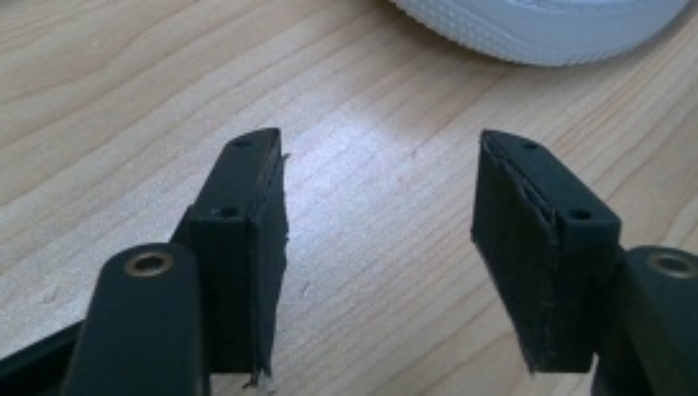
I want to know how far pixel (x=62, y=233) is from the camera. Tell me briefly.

Roughly 12.6 centimeters.

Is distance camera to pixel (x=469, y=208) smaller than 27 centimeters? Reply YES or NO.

YES

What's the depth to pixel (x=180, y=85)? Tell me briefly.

Somewhere near 15.0 centimeters.

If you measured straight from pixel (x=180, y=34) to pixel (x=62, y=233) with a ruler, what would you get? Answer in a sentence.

My estimate is 6.5 centimeters.

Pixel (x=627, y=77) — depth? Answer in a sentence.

The depth is 19.0 centimeters.

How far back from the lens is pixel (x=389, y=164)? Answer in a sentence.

Pixel (x=389, y=164) sits about 15.3 centimeters away.

